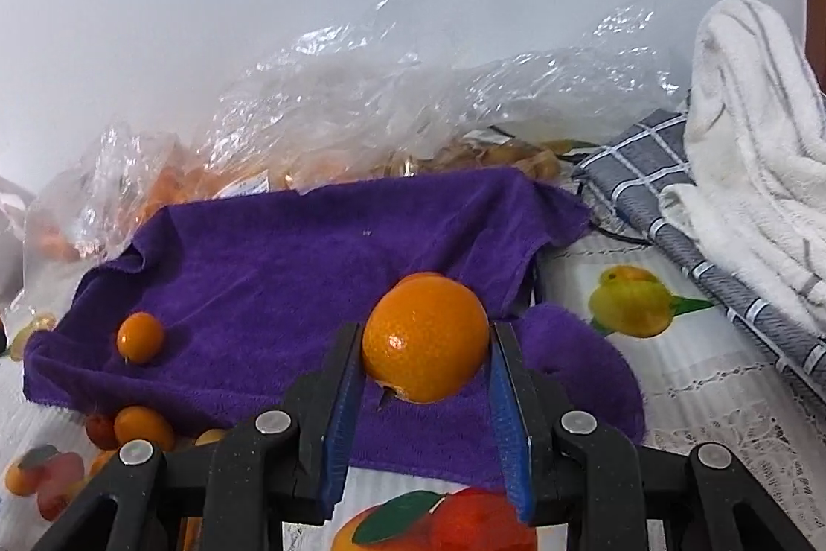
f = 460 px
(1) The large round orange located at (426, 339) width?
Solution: 1.1 inches, roughly.
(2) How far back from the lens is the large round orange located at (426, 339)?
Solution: It's about 4.0 inches away.
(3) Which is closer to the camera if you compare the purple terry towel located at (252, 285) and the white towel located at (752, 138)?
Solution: The white towel is nearer.
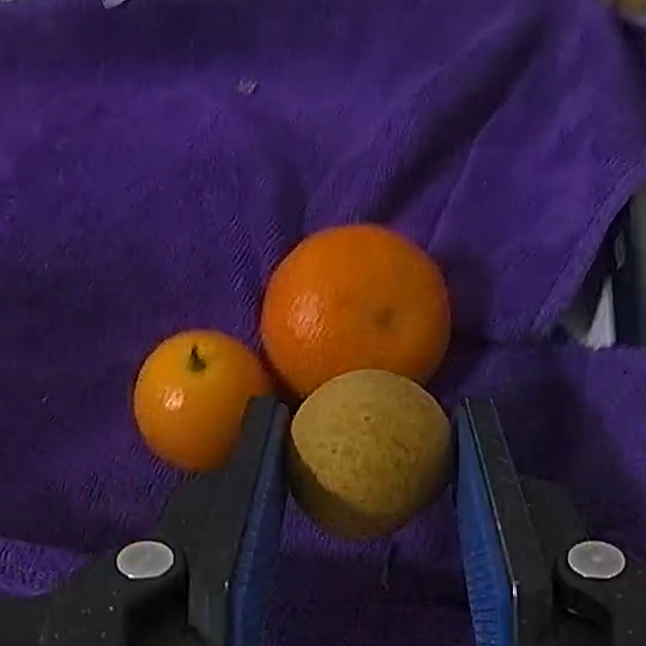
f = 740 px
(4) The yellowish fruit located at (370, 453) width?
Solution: 1.0 inches, roughly.
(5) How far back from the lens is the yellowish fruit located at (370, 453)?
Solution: It's about 4.1 inches away.
